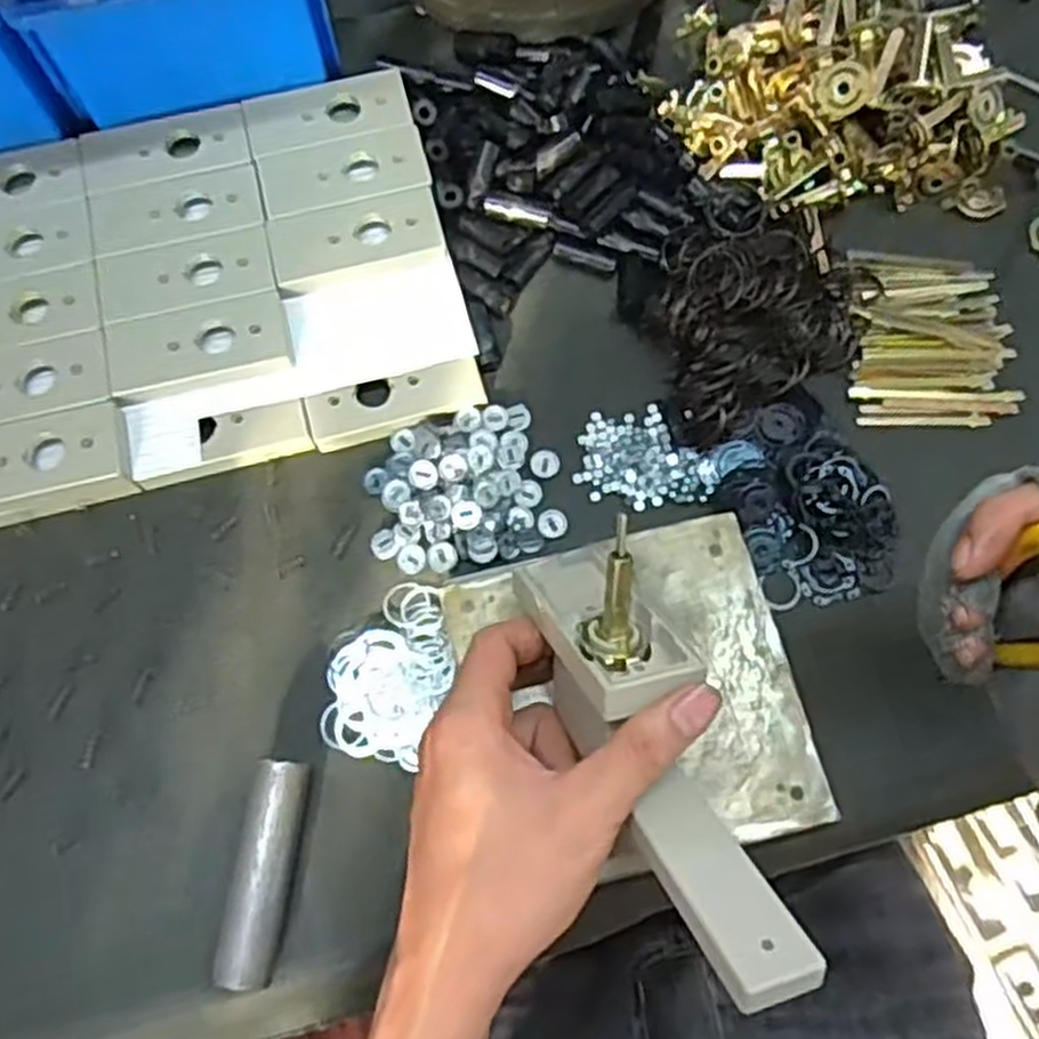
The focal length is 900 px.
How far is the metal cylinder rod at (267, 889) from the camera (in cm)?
40.2
